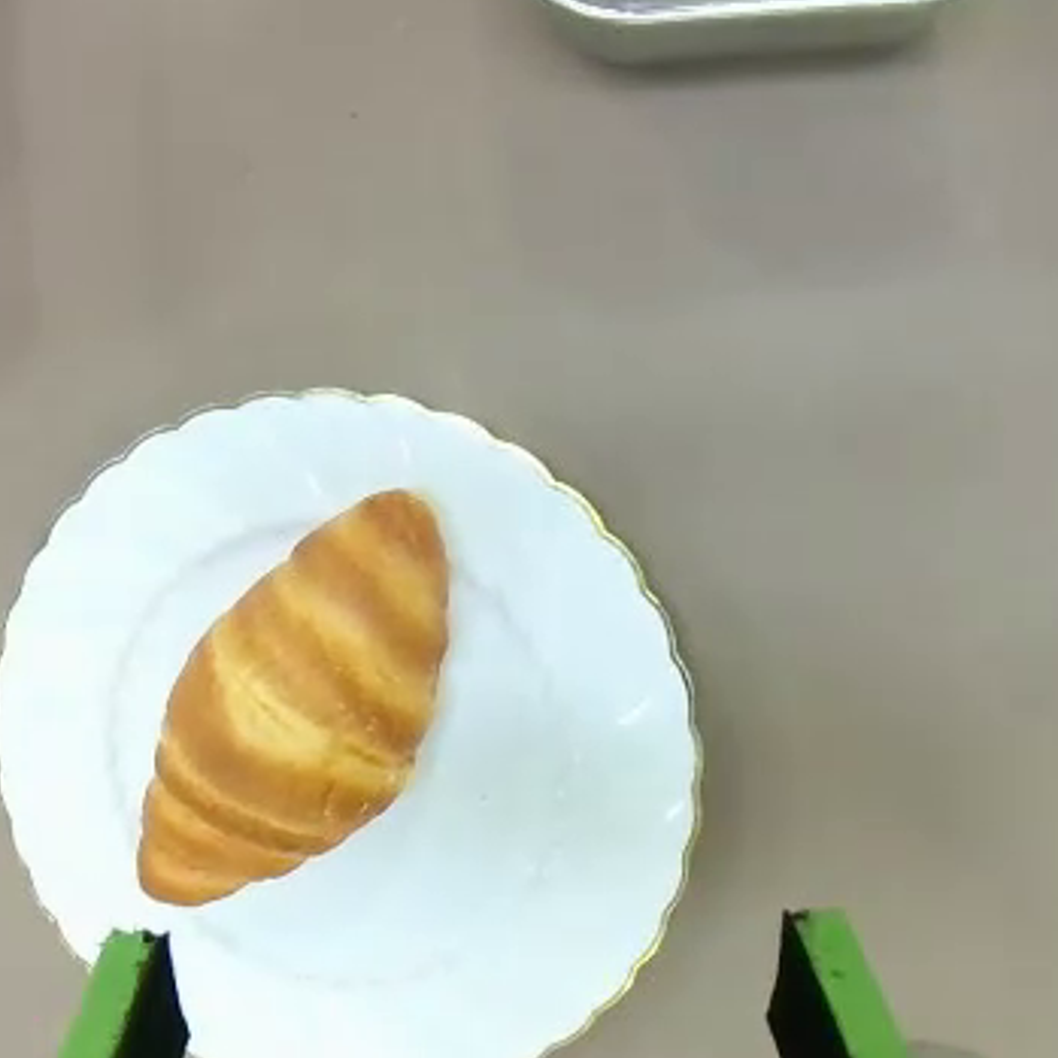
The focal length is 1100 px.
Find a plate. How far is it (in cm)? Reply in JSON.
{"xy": [574, 901], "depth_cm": 31.7}
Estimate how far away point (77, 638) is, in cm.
33.5
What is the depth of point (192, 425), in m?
0.312
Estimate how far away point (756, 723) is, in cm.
30.7
